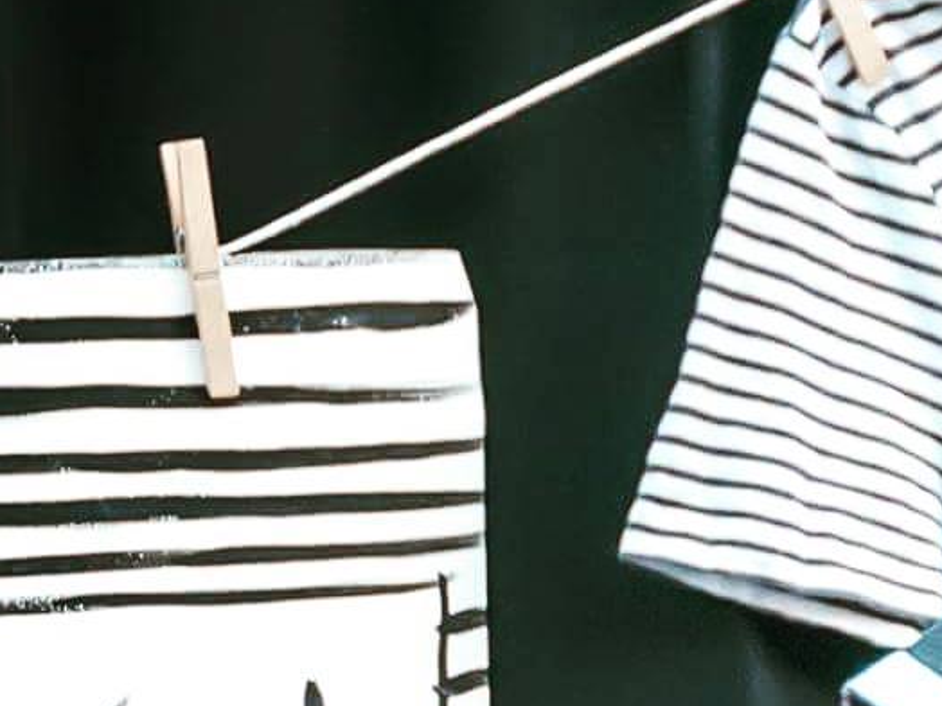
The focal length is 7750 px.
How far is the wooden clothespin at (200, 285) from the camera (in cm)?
258.6
